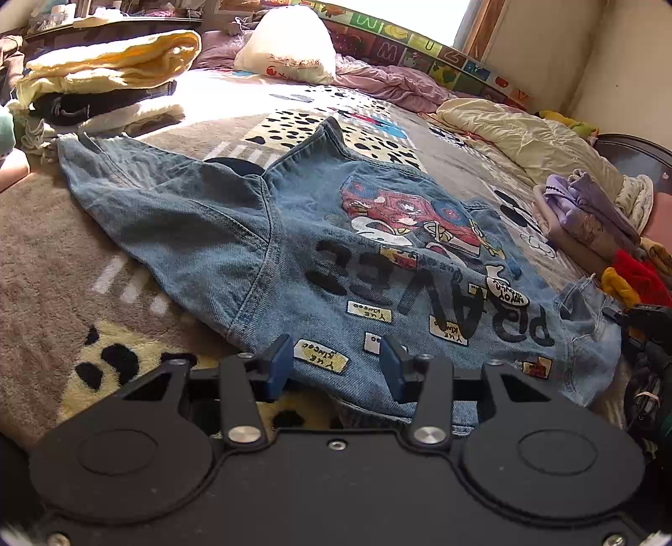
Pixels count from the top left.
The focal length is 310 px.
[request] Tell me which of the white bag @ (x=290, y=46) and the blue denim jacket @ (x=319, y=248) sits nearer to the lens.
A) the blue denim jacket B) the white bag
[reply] A
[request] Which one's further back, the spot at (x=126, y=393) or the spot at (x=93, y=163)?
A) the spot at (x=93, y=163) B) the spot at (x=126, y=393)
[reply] A
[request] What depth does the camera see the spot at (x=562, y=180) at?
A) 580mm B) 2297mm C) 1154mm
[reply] A
